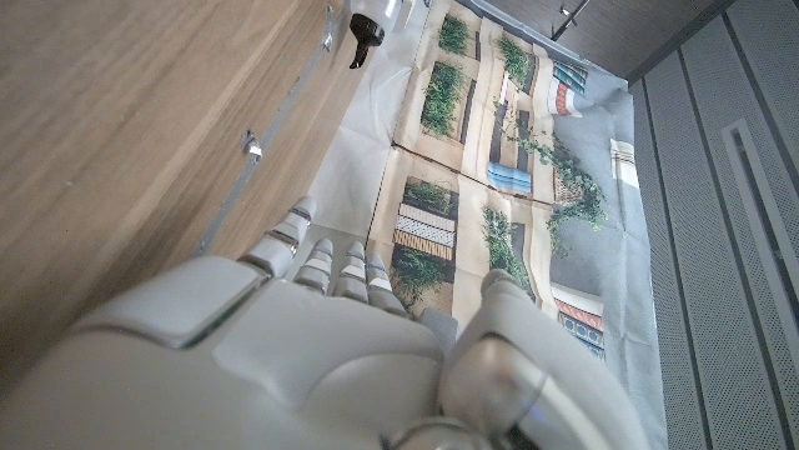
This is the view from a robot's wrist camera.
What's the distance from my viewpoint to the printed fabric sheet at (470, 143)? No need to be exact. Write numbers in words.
seventy-two centimetres
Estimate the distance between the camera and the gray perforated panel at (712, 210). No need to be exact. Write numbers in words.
one hundred twenty-four centimetres
